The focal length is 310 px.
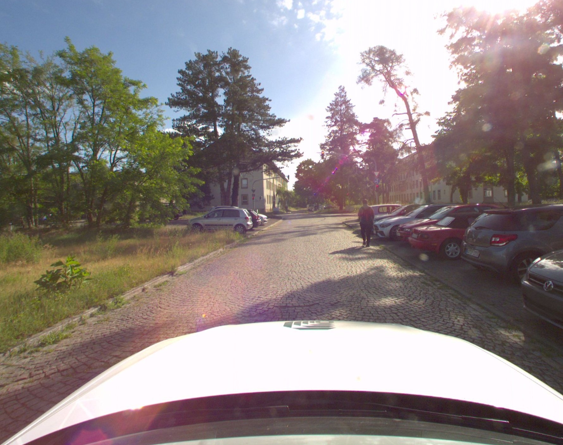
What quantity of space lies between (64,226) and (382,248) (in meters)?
17.4

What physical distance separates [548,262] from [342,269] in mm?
4120

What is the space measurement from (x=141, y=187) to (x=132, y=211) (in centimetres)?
193

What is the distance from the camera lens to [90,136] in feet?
50.2

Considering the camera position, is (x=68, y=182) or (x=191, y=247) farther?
(x=68, y=182)

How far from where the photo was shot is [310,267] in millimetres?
7619

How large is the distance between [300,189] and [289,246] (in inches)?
2532

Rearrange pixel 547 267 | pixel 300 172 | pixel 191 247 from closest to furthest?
pixel 547 267 < pixel 191 247 < pixel 300 172

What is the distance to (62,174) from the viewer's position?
52.6 feet

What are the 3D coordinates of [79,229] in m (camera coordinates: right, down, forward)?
(-9.79, 0.31, 15.92)

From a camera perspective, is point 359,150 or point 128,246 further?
point 359,150

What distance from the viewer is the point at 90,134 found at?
15.3m

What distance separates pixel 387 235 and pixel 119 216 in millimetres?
13680

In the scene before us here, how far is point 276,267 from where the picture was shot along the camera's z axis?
7.60 metres

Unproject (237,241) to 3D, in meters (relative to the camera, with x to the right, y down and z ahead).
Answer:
(-1.95, 0.84, 14.30)

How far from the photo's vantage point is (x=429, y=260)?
317 inches

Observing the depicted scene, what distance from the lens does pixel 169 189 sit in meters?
18.3

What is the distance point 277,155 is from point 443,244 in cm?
3072

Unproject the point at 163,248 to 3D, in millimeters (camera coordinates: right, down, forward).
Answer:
(-3837, 841, 10499)

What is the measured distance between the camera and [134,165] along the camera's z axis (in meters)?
17.0

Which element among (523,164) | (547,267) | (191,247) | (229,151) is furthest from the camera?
(229,151)

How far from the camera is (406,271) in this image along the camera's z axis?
7.07 metres

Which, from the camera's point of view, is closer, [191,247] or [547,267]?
[547,267]
